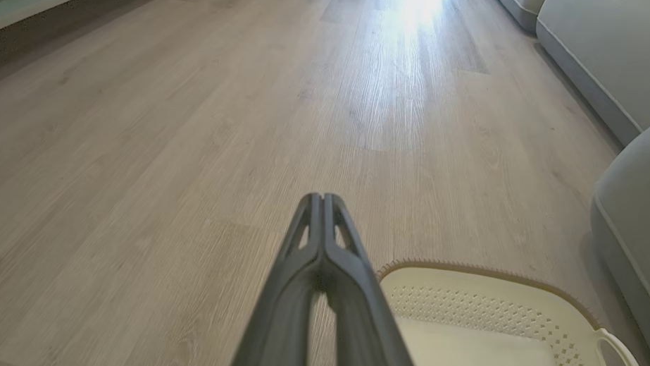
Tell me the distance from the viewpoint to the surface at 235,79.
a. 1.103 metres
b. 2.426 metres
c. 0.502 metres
a
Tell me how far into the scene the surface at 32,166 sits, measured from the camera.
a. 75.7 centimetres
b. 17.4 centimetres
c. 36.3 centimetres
a
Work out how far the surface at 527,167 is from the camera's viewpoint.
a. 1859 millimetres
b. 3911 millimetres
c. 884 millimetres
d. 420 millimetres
c
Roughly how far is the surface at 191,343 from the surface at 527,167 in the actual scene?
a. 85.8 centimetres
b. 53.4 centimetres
a
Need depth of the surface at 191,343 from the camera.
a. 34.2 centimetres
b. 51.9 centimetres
b
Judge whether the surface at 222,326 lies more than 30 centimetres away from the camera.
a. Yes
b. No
a
